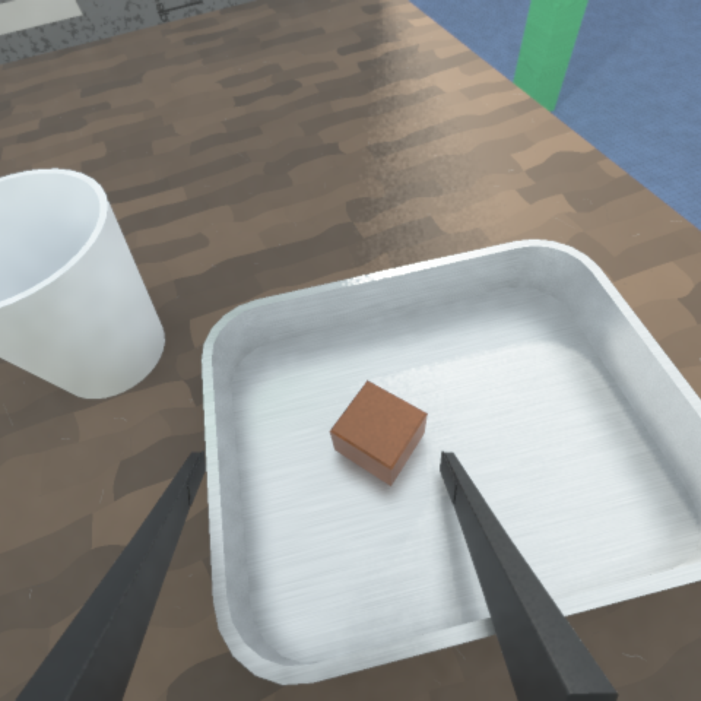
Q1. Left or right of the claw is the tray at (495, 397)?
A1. right

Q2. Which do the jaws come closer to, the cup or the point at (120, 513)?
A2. point at (120, 513)

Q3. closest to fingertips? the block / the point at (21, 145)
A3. block

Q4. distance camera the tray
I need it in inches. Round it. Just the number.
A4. 8

